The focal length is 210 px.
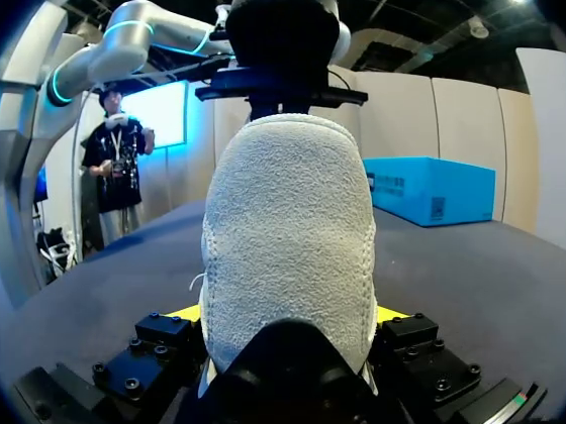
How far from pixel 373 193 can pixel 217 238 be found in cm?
59.4

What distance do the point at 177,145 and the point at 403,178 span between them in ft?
6.206

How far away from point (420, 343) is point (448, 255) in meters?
0.242

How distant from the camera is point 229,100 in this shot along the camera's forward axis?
5.675 feet

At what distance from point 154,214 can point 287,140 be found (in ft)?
6.963

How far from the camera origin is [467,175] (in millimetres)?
343

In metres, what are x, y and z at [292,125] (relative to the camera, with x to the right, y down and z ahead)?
(0.003, -0.031, 0.071)

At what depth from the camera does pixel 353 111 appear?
5.694ft

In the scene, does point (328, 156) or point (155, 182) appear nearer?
point (328, 156)

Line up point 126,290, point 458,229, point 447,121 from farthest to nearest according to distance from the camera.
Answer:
point 447,121, point 458,229, point 126,290

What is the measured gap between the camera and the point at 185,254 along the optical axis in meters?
0.283

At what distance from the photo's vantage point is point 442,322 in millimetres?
115

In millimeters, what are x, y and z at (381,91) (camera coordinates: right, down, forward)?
(918, -1165, 1629)

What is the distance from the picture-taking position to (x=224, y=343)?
0.059 metres

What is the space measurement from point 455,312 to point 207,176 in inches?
79.77

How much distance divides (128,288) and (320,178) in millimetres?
240

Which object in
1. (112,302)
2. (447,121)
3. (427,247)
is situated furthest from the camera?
(447,121)

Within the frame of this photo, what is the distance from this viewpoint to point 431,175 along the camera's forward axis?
1.109 feet

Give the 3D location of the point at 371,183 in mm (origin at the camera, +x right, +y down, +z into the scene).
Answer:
(263, -89, 594)

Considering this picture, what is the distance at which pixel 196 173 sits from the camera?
1871 mm

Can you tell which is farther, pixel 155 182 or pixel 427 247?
pixel 155 182

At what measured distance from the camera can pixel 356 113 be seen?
1.750m
